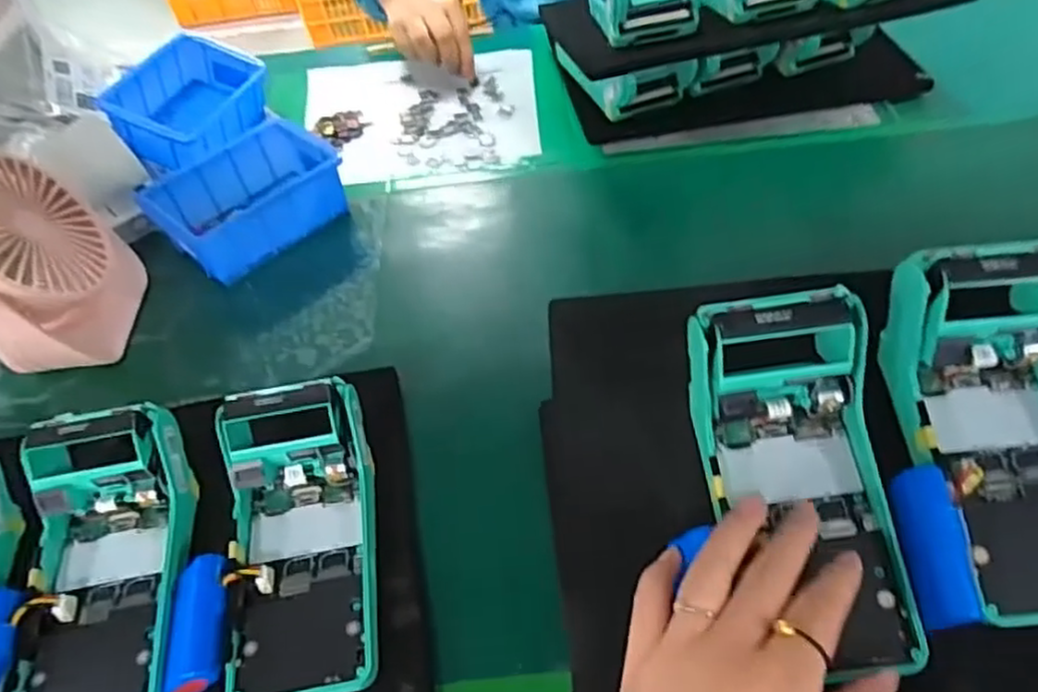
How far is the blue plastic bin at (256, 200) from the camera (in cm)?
58.7
